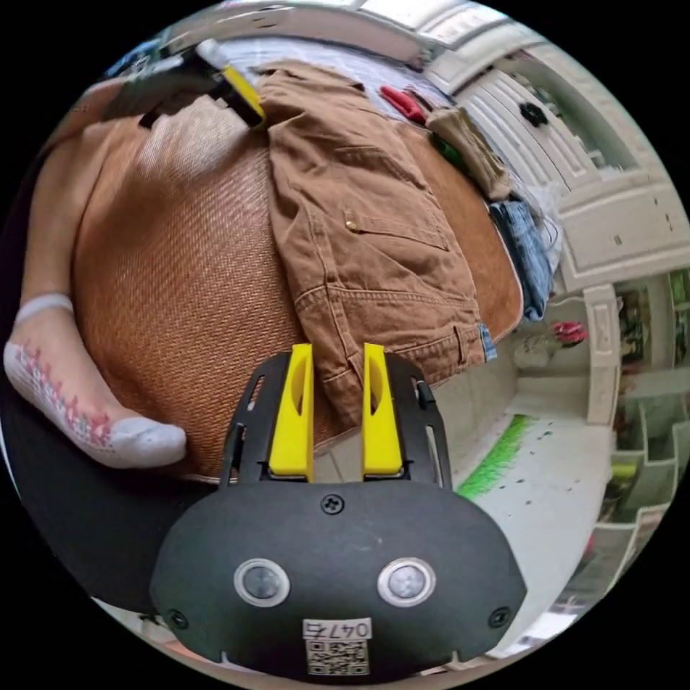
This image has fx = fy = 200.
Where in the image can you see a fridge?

I can't find the fridge in this picture.

Tell me how far into the scene the surface at (479,461) sits, measured from the camera. Give it in inches.

46.8 in

how far apart the surface at (492,416) and the mat located at (179,249)
Give it in inches.

84.3 in

